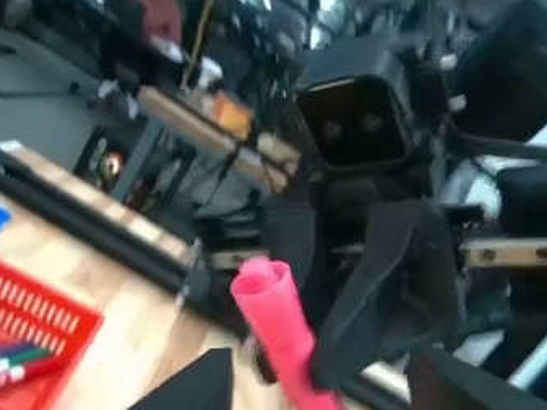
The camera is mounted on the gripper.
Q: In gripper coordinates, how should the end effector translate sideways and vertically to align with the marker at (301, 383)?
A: It's 3 mm to the left and 35 mm down in the gripper's frame.
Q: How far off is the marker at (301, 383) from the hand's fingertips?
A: My estimate: 65 mm.
